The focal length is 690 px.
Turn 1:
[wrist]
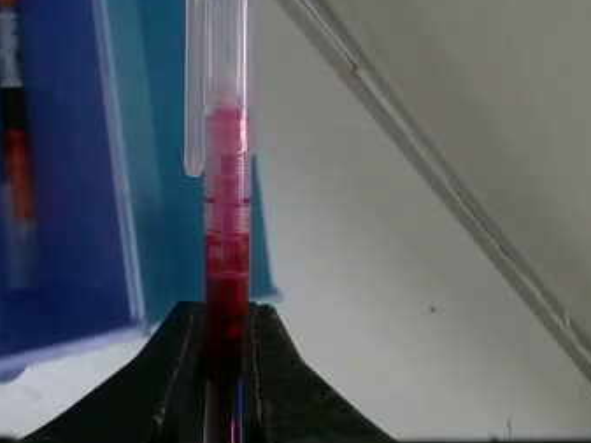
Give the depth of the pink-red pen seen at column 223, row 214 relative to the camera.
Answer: 13.7 centimeters.
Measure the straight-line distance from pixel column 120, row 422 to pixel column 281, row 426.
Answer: 1.9 centimeters.
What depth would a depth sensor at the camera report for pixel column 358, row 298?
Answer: 46.8 centimeters.
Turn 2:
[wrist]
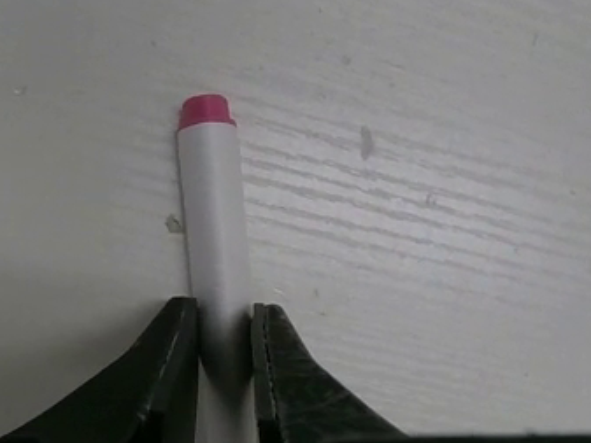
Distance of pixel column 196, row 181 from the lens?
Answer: 14.7 centimeters.
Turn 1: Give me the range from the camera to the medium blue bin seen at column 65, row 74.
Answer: 25.9 centimeters.
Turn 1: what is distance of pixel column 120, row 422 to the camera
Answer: 8.0 centimeters.
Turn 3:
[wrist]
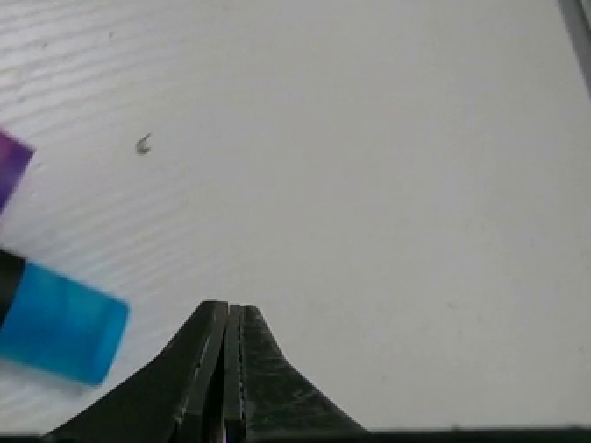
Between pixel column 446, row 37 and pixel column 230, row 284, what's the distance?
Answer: 15.5 centimeters.
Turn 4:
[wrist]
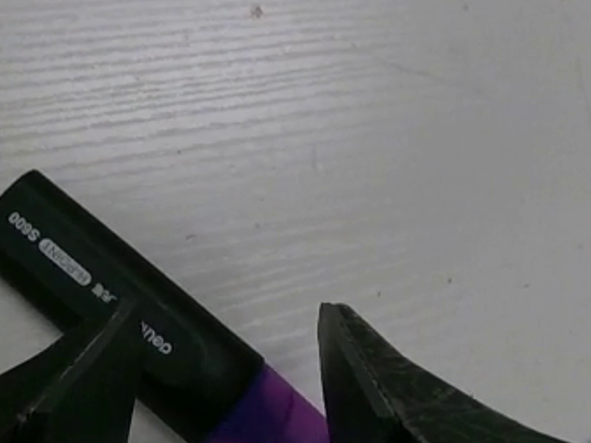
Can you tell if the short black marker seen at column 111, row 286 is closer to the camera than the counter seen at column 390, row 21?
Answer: Yes.
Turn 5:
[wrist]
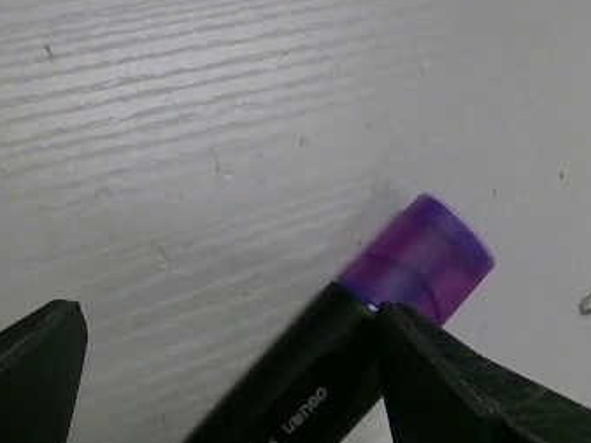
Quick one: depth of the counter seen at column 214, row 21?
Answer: 16.7 centimeters.
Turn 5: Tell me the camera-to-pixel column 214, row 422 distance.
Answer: 14.9 centimeters.
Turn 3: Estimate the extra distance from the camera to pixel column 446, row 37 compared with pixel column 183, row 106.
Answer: 7.9 centimeters.
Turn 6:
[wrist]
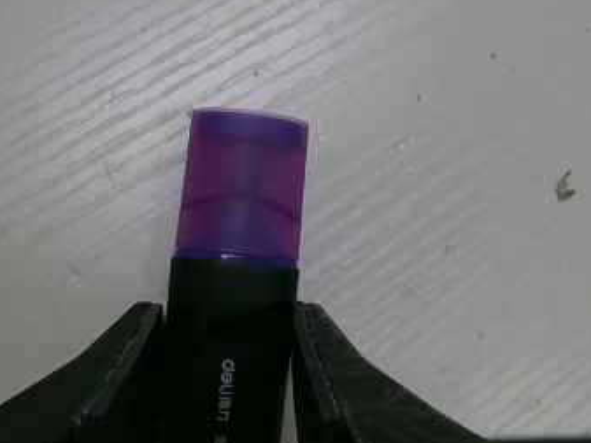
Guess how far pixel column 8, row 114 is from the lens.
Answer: 15.2 centimeters.
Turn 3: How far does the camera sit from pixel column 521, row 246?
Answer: 31.3 centimeters.
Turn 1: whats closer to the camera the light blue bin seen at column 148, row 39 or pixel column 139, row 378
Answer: Pixel column 139, row 378.
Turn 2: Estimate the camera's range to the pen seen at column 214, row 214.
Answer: 14.6 centimeters.
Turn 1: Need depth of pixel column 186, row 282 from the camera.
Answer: 33.8 centimeters.
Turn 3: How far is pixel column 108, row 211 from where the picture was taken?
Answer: 20.6 centimeters.
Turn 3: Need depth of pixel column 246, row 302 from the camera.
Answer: 22.9 centimeters.
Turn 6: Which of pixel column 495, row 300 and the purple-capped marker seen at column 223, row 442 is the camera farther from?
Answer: Pixel column 495, row 300.
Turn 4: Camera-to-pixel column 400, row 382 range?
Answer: 9.7 centimeters.
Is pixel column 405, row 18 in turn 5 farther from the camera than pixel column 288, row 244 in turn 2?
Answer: Yes.
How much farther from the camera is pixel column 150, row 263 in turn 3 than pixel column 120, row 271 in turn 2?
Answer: 6.2 centimeters.
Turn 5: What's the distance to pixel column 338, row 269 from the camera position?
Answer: 17.0 centimeters.
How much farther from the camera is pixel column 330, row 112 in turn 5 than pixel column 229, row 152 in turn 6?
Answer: 3.4 centimeters.
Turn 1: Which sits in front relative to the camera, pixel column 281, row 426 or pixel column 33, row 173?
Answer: Pixel column 281, row 426.
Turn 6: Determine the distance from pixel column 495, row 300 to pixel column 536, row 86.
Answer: 5.4 centimeters.
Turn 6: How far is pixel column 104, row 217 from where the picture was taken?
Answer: 15.2 centimeters.
